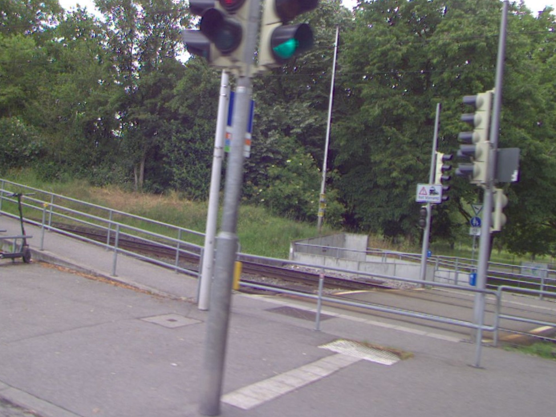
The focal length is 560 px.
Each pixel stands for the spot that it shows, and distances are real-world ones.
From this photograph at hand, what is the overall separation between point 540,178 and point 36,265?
60.4 ft

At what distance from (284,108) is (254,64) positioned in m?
24.4

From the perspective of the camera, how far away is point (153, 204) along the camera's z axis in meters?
24.2

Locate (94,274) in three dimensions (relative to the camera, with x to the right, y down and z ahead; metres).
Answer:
(-3.29, 1.14, 9.79)

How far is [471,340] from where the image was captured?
938 cm

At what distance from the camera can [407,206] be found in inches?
887

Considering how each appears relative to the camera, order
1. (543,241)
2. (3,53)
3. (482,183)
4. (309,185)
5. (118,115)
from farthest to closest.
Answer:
(543,241), (3,53), (118,115), (309,185), (482,183)

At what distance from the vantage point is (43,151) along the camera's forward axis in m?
29.9

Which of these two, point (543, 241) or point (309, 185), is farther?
point (543, 241)

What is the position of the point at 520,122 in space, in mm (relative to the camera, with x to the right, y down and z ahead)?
(9114, -3134, 22493)

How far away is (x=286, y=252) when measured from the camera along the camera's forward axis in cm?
1918

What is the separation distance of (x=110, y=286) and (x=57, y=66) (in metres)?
26.7

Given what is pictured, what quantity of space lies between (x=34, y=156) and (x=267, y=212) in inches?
556

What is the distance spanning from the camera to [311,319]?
29.4ft

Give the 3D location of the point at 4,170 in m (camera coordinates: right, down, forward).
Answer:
(-15.27, -2.02, 30.07)

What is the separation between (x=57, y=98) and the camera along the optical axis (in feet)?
92.6

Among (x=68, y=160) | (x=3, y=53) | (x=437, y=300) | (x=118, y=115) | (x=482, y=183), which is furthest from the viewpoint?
(x=3, y=53)

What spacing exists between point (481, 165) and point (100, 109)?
2098 cm

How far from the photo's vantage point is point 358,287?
16.2 m

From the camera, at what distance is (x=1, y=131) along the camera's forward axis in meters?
29.3

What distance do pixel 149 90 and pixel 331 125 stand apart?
8.28 m

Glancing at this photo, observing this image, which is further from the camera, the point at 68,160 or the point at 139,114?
the point at 68,160

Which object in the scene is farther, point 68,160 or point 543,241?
point 543,241
